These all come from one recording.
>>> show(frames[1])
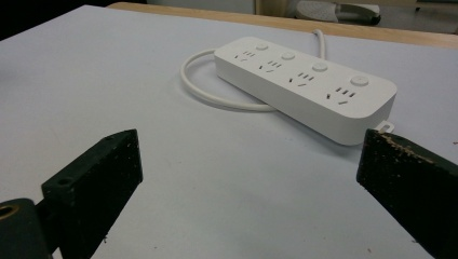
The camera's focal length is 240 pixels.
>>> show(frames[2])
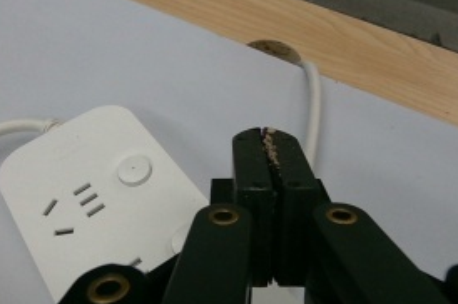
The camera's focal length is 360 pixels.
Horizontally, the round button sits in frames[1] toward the right.
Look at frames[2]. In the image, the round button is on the left.
